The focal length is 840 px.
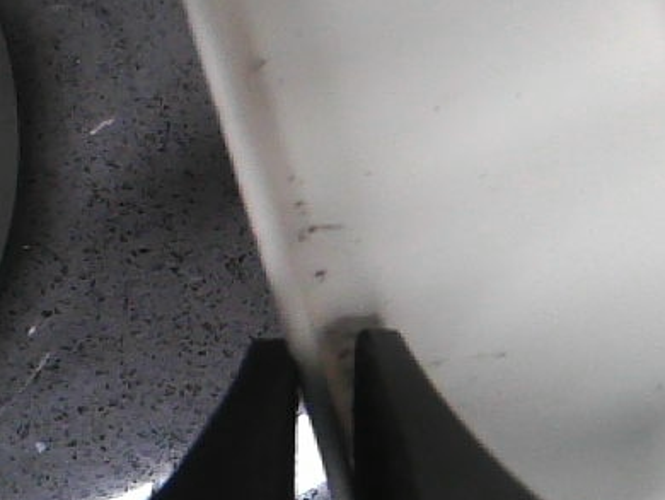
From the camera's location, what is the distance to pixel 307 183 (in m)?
0.128

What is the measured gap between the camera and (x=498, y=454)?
0.145 metres

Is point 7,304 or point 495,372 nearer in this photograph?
point 495,372

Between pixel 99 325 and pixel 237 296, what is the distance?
4.7 cm

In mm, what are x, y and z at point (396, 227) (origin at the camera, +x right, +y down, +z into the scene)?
(10, -3, 131)

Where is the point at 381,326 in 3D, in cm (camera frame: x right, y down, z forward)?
(0.8, 1.2, 13.4)

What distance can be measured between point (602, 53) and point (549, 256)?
0.033m

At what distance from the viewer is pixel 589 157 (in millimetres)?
132

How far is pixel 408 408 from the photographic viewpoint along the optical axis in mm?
95

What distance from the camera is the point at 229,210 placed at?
11.42 inches

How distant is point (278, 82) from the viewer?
0.127m

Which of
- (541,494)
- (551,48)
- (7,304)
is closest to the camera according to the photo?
(551,48)

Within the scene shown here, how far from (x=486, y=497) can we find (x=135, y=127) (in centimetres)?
23.3

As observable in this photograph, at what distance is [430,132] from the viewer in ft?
0.422

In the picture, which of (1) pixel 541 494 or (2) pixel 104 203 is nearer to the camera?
(1) pixel 541 494

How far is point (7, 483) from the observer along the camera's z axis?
0.930 feet

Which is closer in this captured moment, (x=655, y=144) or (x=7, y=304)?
(x=655, y=144)

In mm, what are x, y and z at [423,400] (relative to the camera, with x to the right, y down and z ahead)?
(10, 17, 98)

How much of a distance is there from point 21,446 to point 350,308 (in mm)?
193

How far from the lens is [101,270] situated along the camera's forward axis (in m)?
0.287

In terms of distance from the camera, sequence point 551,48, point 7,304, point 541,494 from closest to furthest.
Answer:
point 551,48 < point 541,494 < point 7,304

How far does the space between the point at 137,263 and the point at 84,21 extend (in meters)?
0.086
